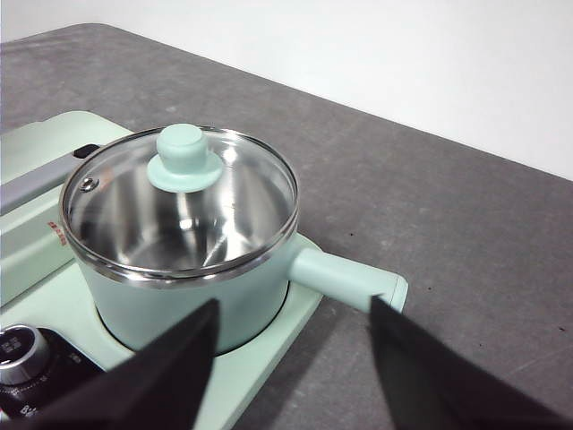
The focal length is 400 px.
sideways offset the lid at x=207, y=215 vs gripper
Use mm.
Should be 56 millimetres left.

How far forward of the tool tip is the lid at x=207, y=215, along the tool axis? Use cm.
Roughly 14 centimetres ahead of the tips.

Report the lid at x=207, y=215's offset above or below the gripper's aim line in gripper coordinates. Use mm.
You'd move 23 millimetres down.

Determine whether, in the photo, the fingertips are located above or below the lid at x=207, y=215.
The fingertips appear below the lid at x=207, y=215 in the photo.

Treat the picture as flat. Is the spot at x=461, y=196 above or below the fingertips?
In the picture, the spot at x=461, y=196 is above the fingertips.

